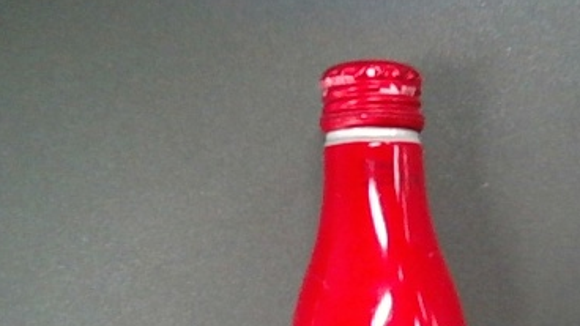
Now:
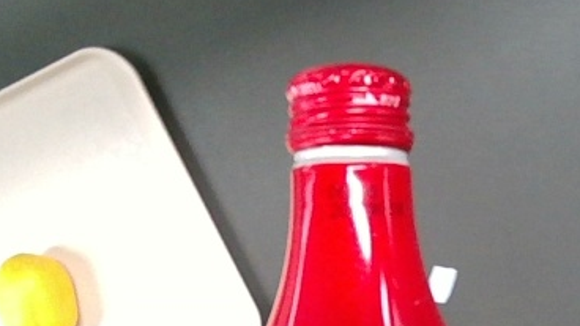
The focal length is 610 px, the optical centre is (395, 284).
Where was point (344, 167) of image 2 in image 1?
moved
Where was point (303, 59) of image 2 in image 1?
[50, 41]
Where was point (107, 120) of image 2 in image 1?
out of view
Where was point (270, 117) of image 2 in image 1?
[2, 182]
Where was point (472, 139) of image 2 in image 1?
[460, 150]
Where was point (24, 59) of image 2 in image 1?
out of view
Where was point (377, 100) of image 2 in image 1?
moved
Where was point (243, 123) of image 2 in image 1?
out of view
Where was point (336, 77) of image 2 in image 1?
moved
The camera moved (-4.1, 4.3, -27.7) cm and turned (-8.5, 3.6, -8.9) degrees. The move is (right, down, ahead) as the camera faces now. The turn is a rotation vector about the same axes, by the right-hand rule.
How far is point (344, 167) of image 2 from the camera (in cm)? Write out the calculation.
In image 1: it moved, so can't triangulate
Estimated depth ≈ 12.2 cm
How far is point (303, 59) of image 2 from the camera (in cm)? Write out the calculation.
In image 1: (50, 41)
Lens distortion: small
Corrected for the turn = (50, 41) rotated by (8.5, -3.6, 8.9) degrees = (21, -145)
Parallax in x = 21 - 303 = -282 px
Pixels from centre = 21 - 395 = -374 px
Depth = (focal length · move right - pixels from centre · move ahead) / parallax = (610 · (-4.1) - (-374) · (-27.7)) / (-282) = (-2501 - 10359.8) / (-282) = -12860.8 / (-282) = 45.6 cm
